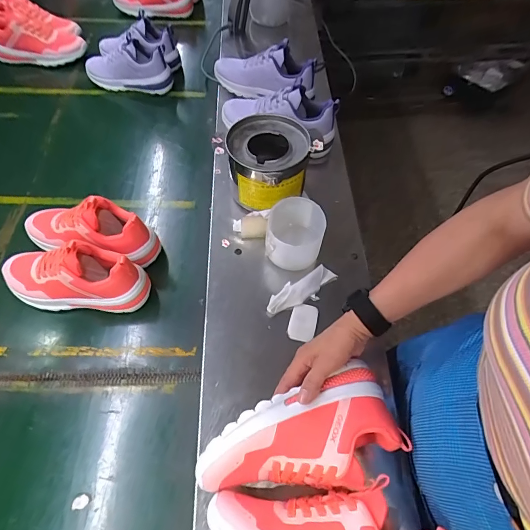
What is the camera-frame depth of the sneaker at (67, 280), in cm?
55.9
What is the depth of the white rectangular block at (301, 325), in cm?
55.6
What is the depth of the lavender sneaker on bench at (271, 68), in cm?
79.8
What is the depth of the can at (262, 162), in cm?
64.0
